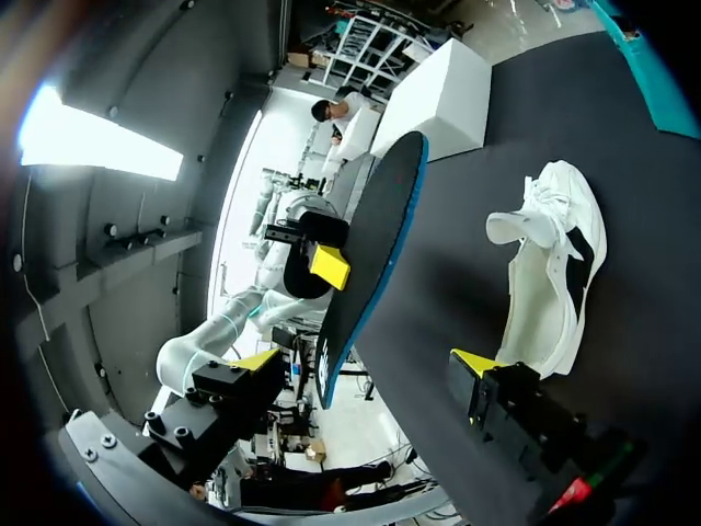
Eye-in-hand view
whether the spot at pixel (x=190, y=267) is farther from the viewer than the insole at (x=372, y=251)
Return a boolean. true
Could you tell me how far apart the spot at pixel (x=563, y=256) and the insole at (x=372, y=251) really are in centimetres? 19
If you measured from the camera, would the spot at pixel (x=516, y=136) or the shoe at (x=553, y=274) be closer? shoe at (x=553, y=274)
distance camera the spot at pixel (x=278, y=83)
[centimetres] 342
